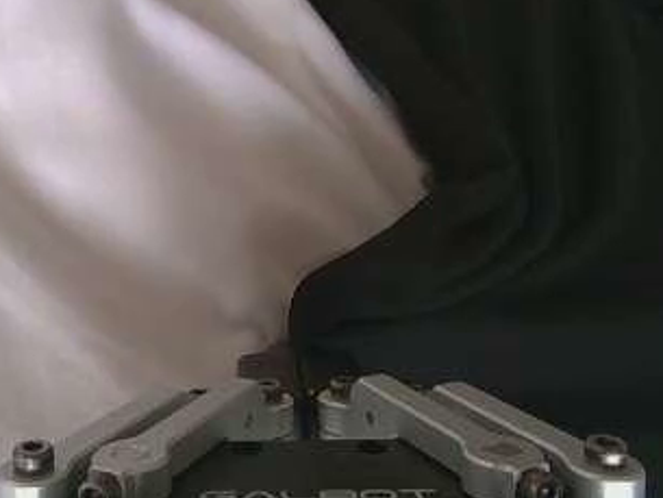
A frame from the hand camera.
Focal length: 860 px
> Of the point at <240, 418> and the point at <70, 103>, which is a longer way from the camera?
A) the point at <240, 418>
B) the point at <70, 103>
B
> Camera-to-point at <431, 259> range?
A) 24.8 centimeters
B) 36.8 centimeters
A
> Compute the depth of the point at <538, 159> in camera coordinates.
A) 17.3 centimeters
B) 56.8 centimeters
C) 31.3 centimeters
C
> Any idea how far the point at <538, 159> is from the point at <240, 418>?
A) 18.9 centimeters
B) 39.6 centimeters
A
